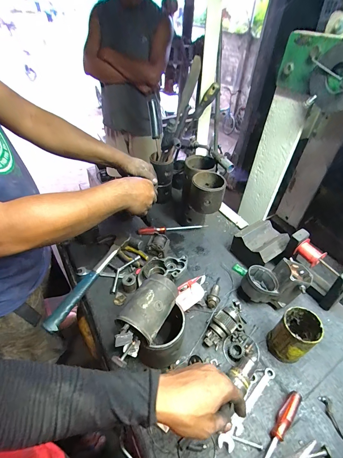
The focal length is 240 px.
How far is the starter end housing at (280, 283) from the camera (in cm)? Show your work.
Edge pixels: (240, 283), (311, 282)
Physical size across the view ≈ 18.0 cm
Size in the image = sqrt((311 - 240)^2 + (283 - 282)^2) = 71 px
Depth = focal length * physical size / size in the image = 240 * 18.0 / 71 = 60.8 cm
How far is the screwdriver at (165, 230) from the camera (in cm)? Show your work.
Edge pixels: (138, 229), (206, 227)
Physical size across the view ≈ 22.7 cm
Size in the image = sqrt((206 - 138)^2 + (229 - 227)^2) = 68 px
Depth = focal length * physical size / size in the image = 240 * 22.7 / 68 = 80.1 cm
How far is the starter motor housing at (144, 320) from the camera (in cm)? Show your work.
Edge pixels: (167, 277), (114, 363)
Physical size across the view ≈ 18.3 cm
Size in the image = sqrt((167 - 114)^2 + (363 - 277)^2) = 101 px
Depth = focal length * physical size / size in the image = 240 * 18.3 / 101 = 43.5 cm
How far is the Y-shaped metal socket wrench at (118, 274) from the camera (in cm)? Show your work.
Edge pixels: (138, 255), (110, 292)
Physical size across the view ≈ 13.1 cm
Size in the image = sqrt((138 - 110)^2 + (292 - 255)^2) = 46 px
Depth = focal length * physical size / size in the image = 240 * 13.1 / 46 = 68.3 cm
